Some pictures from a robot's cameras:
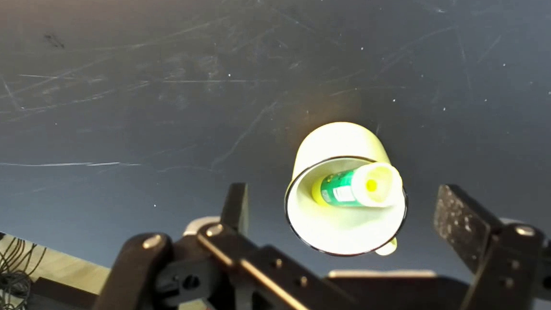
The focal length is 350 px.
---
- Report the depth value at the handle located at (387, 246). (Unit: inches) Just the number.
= 12.2
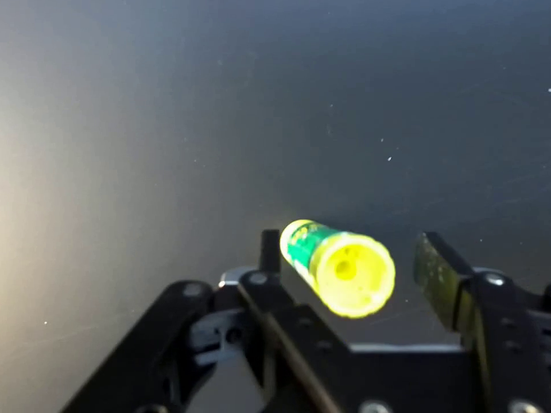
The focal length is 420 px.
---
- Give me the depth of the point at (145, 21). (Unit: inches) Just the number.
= 9.9
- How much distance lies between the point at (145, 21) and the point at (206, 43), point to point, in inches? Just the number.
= 1.5
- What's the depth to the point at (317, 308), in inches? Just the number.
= 10.9
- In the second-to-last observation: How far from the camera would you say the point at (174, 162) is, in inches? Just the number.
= 14.9
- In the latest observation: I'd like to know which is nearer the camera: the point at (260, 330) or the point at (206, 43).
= point at (260, 330)
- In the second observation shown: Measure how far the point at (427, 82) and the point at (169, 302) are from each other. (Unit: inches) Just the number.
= 9.2
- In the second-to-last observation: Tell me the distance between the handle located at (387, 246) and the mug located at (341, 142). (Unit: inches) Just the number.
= 4.2
